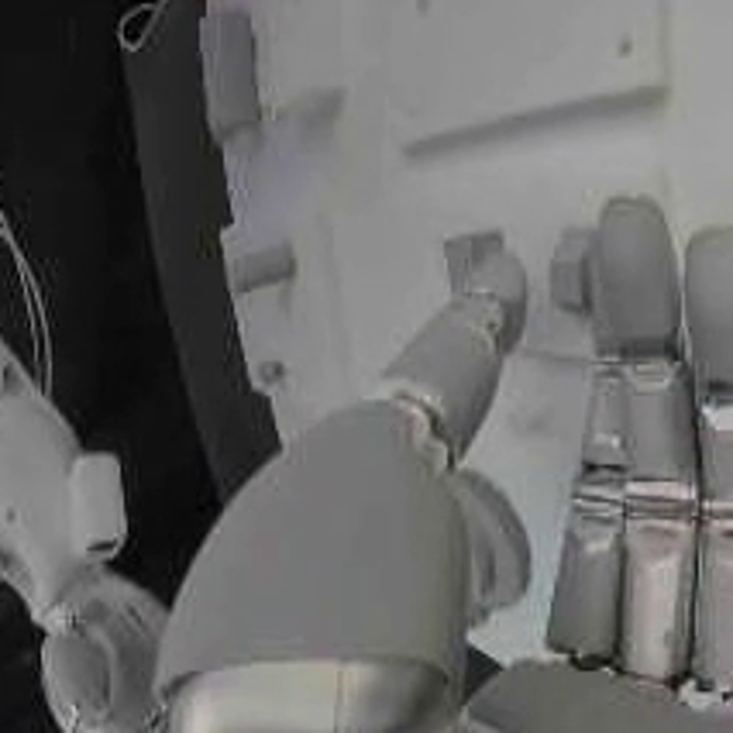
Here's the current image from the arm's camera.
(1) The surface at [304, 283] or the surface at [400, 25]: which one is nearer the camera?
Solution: the surface at [400, 25]
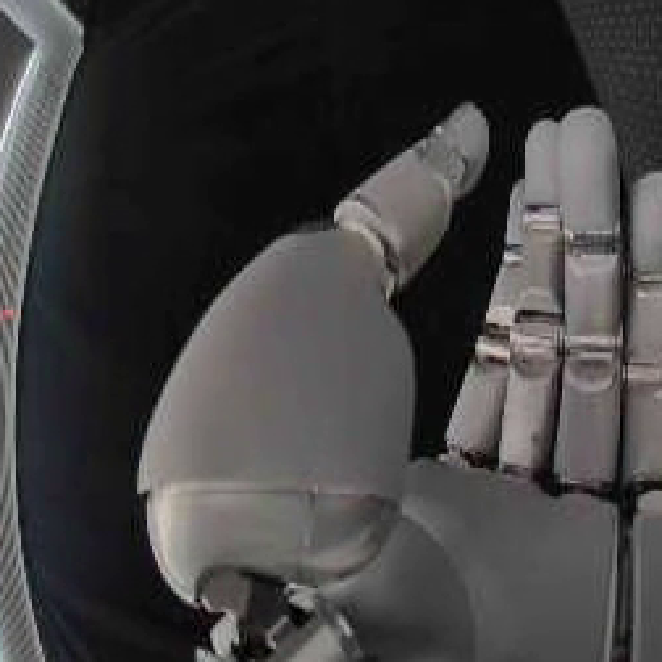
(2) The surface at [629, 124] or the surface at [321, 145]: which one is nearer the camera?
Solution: the surface at [629, 124]
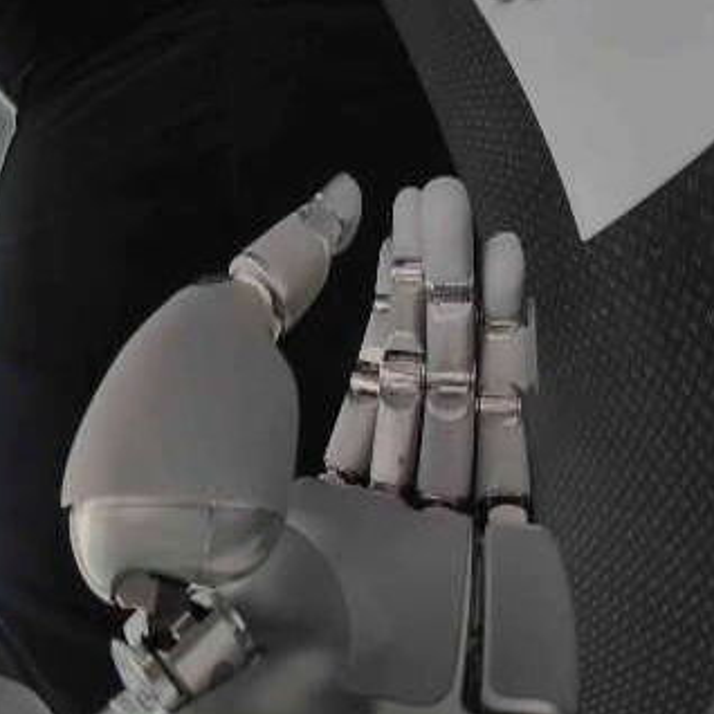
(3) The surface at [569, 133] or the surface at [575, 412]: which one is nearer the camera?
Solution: the surface at [569, 133]
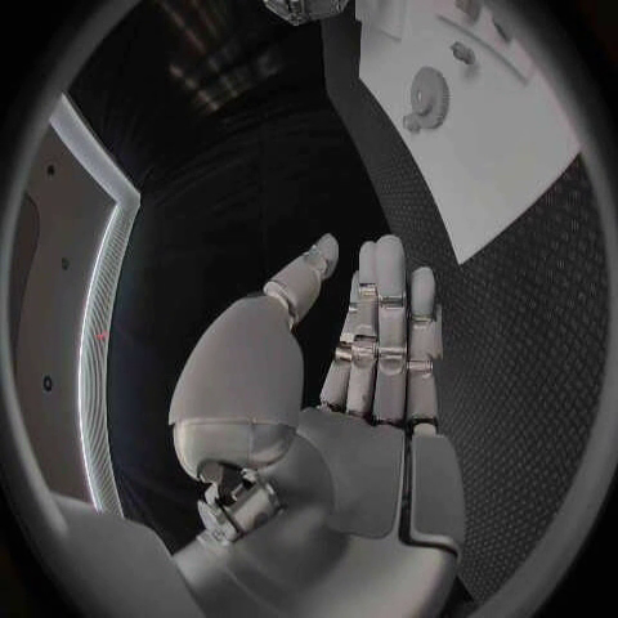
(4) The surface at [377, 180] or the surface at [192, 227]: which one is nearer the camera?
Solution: the surface at [377, 180]
